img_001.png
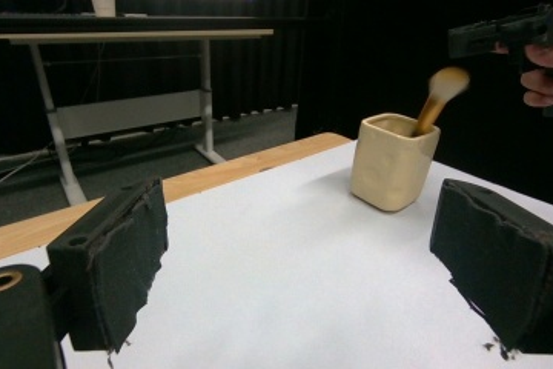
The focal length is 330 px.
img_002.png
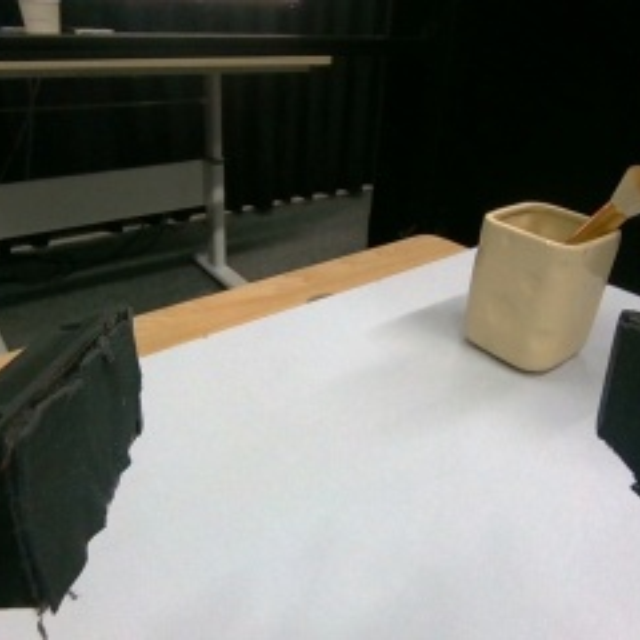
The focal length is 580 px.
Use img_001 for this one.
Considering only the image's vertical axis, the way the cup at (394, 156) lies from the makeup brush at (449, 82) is down.
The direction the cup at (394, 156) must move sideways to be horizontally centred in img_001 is left.
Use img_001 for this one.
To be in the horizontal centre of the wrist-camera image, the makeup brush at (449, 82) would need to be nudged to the left.
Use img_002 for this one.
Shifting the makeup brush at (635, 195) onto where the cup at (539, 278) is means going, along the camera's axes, 7 cm left, 6 cm down and 0 cm forward.
